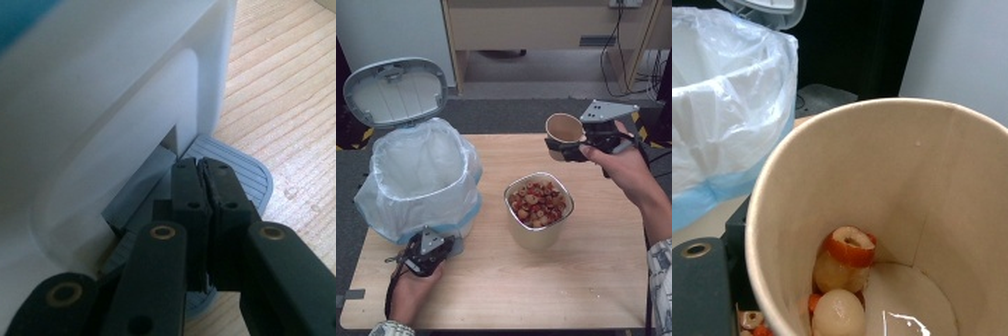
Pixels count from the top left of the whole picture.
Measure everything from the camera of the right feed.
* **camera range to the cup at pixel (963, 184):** 104 millimetres
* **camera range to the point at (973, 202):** 101 millimetres
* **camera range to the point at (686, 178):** 259 millimetres
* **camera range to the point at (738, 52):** 339 millimetres
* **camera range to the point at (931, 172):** 116 millimetres
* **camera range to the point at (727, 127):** 248 millimetres
